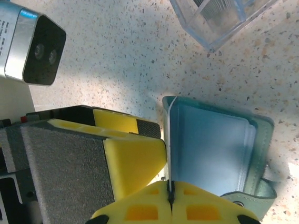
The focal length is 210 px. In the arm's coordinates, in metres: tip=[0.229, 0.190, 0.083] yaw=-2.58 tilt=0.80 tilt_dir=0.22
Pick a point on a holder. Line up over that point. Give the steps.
Holder: pixel (210, 145)
Spot straight below the gripper: (243, 148)
Offset right in the image ≈ -0.025 m
Offset up in the image ≈ -0.003 m
Image right, in the arm's axes = (cos(yaw), sin(yaw)) = (cos(-2.58), sin(-2.58)) = (-0.846, -0.533)
Image up, in the arm's axes = (-sin(yaw), cos(yaw)) = (0.533, -0.846)
Move = offset right · image right + offset up · image up = -0.025 · (-0.846, -0.533) + (-0.003) · (0.533, -0.846) = (0.020, 0.016) m
Target = tip + move = (0.229, 0.190) + (0.020, 0.016) = (0.249, 0.206) m
Length of the move = √(0.020² + 0.016²) = 0.026 m
Lined up before moving (within 0.02 m)? 0.026 ≥ 0.02, so no
